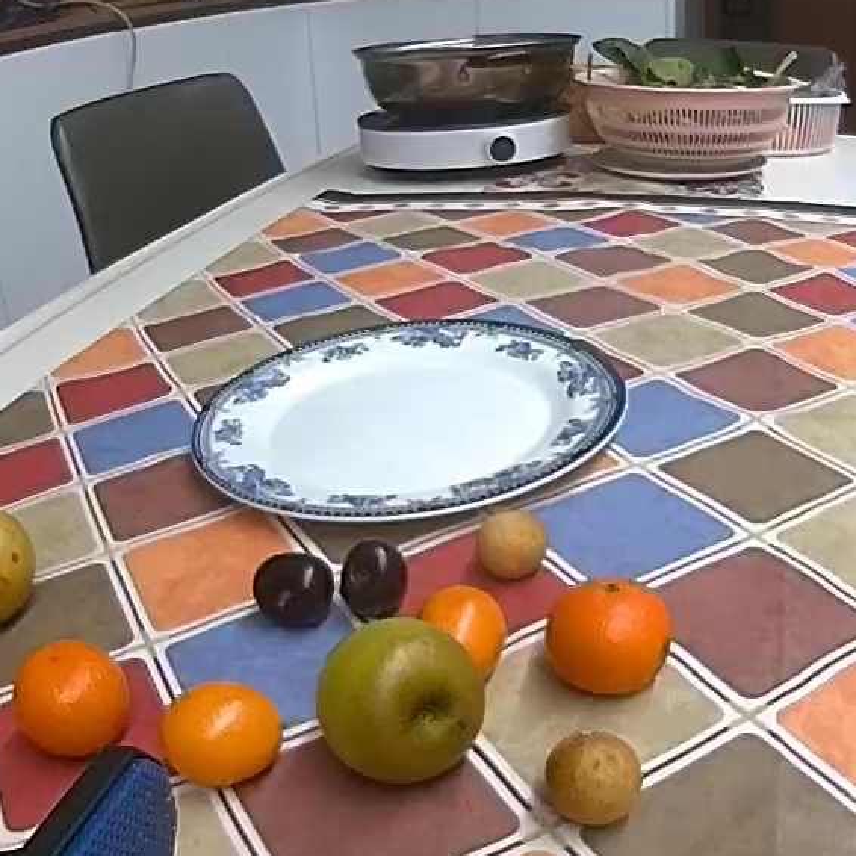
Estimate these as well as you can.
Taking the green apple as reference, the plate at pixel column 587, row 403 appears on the right side in the photo.
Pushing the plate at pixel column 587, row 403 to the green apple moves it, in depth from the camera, closer
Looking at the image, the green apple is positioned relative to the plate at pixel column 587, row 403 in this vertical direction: down.
